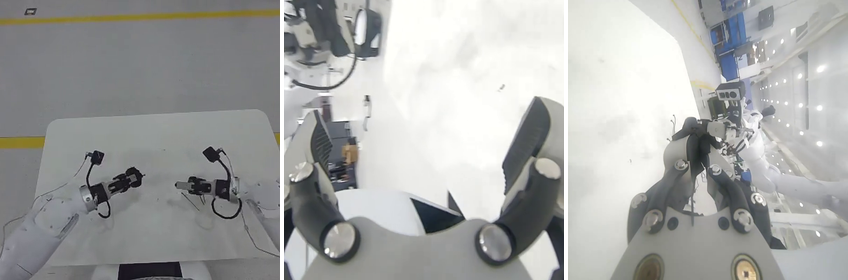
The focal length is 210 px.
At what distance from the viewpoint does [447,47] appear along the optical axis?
0.32m

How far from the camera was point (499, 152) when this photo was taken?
0.844 ft

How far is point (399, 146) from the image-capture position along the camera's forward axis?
2.30m

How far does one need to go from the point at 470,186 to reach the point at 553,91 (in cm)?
17.8

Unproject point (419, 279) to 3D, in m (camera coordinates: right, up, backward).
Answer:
(-0.001, -0.035, -0.062)

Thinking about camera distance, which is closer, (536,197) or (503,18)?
(536,197)

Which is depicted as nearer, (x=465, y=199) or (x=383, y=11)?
(x=465, y=199)

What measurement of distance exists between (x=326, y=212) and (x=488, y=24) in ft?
0.87

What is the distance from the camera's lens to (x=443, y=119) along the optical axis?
35.6 centimetres

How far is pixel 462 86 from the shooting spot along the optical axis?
0.989 ft

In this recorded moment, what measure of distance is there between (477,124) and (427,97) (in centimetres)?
14.6

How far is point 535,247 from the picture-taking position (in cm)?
23.8

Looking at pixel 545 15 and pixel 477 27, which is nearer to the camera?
pixel 545 15

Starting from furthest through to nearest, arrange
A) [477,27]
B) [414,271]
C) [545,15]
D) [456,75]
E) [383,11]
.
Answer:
[383,11], [456,75], [477,27], [545,15], [414,271]

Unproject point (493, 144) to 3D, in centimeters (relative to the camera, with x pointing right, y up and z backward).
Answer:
(8.7, -0.2, -26.4)

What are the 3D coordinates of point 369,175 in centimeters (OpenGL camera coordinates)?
(-90.3, -54.8, -355.8)

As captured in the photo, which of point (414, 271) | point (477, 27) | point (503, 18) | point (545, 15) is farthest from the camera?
point (477, 27)

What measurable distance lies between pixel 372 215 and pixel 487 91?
307 millimetres

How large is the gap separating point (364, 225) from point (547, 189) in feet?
0.19

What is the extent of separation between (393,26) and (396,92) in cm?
18.6

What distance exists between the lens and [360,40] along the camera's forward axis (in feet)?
7.75

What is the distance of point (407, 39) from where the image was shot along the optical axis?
446 millimetres

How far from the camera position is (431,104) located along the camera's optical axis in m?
0.39
